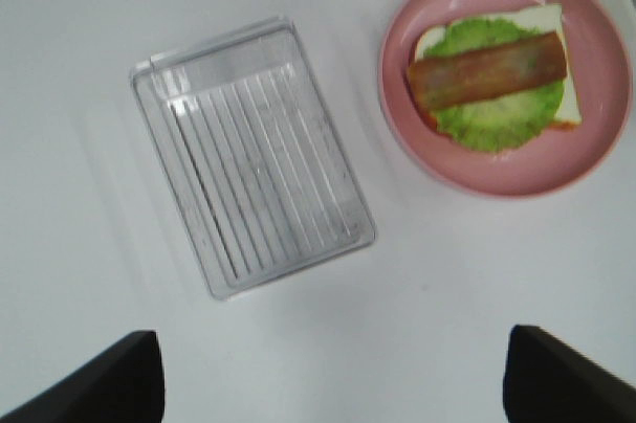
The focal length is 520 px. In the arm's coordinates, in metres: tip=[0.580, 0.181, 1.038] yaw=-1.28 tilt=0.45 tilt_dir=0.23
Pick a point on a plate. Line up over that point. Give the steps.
Plate: pixel (555, 157)
Going straight down, the gripper lands at: (313, 299)
Error right in the image ≈ 0.203 m
Error up in the image ≈ 0.123 m
Image right, in the arm's axes = (cos(yaw), sin(yaw)) = (cos(-1.28), sin(-1.28)) = (0.287, -0.958)
Image up, in the arm's axes = (-sin(yaw), cos(yaw)) = (0.958, 0.287)
Move = error right * image right + error up * image up = 0.203 * (0.287, -0.958) + 0.123 * (0.958, 0.287) = (0.176, -0.159) m
Target = tip + move = (0.580, 0.181) + (0.176, -0.159) = (0.756, 0.022) m
Length of the move = sqrt(0.176^2 + (-0.159)^2) = 0.237 m
Lined up to begin with (within 0.02 m)? 0.237 >= 0.02, so no
